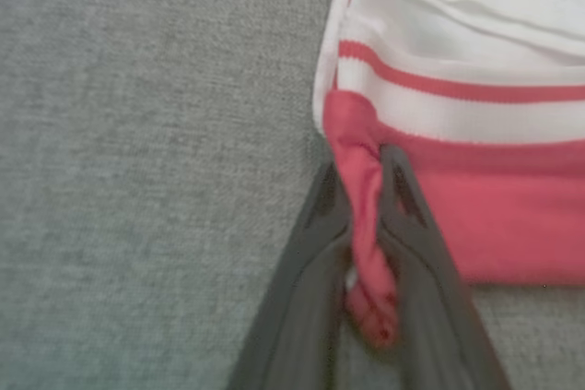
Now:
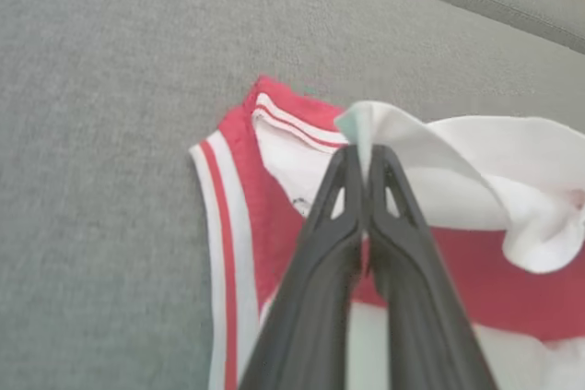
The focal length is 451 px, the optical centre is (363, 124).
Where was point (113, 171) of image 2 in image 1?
[115, 149]
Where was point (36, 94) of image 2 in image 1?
[2, 21]
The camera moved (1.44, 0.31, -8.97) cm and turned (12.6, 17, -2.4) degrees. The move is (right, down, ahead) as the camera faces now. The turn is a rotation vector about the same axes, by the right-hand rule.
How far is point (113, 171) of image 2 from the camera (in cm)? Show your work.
Same point in image 1: (115, 149)
Lens distortion: small
With the camera's turn undone = (115, 149) rotated by (-12.6, -17, 2.4) degrees = (-122, 255)
Parallax in x = -122 - 113 = -235 px
Pixels from centre = -122 - 363 = -485 px
Depth = (focal length * move right - pixels from centre * move ahead) / parallax = (451 * 1.44 - (-485) * (-8.97)) / (-235) = (649.44 - 4350.45) / (-235) = -3701.01 / (-235) = 15.7 cm
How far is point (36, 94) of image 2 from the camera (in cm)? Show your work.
Same point in image 1: (2, 21)
Lens distortion: too large to triangulate
Estimated depth: about 16.4 cm
